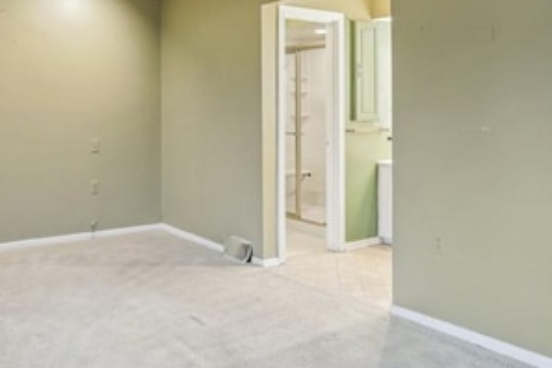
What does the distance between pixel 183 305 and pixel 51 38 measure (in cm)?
291

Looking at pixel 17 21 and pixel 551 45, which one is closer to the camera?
pixel 551 45

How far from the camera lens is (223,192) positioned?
17.1ft

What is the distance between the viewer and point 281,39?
473 centimetres

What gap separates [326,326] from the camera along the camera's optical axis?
3.60 m

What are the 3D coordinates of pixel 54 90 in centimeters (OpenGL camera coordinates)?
(-209, 88, -519)

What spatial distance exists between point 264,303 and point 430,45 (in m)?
1.94

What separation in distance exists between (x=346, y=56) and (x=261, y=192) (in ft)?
5.06

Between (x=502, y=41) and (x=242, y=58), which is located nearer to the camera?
(x=502, y=41)

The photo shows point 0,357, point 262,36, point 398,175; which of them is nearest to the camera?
point 0,357

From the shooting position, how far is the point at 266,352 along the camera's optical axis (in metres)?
3.19

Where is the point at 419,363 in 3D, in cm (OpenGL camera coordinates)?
(70, -89, -315)

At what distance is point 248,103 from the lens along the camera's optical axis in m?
4.85

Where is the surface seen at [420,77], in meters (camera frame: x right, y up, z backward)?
(0.85, 0.65, -3.54)

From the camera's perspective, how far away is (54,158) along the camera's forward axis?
5269mm

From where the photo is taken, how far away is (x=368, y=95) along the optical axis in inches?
218

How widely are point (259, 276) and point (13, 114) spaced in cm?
262

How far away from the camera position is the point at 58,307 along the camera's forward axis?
368 cm

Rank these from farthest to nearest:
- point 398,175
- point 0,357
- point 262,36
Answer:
point 262,36 > point 398,175 > point 0,357

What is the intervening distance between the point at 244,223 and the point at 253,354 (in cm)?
195

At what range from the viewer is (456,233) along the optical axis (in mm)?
3486

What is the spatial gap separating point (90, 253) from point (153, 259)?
59 centimetres

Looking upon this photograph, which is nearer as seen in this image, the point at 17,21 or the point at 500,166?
the point at 500,166
